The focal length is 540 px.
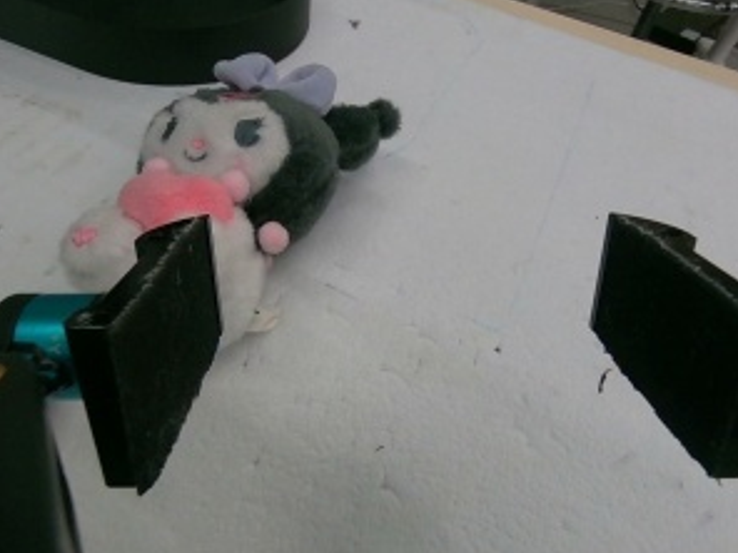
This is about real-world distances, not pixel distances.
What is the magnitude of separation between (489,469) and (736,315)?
0.104 meters

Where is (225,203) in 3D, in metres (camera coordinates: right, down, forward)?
(-0.042, -0.021, 0.157)

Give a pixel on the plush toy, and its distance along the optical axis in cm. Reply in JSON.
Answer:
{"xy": [213, 190], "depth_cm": 15.4}

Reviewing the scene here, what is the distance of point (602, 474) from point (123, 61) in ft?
0.877

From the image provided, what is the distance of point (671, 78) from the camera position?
13.04 inches

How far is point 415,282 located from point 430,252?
1.7 centimetres

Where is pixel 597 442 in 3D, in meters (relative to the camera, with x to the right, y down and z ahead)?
(0.073, 0.053, 0.173)

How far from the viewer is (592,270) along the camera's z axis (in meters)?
0.220

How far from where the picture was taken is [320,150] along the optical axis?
18.2 cm

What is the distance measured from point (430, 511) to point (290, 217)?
0.326 feet

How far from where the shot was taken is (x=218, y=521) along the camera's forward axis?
145mm

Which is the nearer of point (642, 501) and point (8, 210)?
point (642, 501)

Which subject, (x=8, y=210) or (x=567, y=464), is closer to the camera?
(x=567, y=464)

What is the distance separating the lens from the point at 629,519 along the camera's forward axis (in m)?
0.158

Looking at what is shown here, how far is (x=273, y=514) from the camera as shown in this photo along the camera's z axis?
0.487 ft

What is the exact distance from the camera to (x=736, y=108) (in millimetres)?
316

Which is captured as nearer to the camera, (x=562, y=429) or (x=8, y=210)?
(x=562, y=429)

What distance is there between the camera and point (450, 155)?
25.7 centimetres
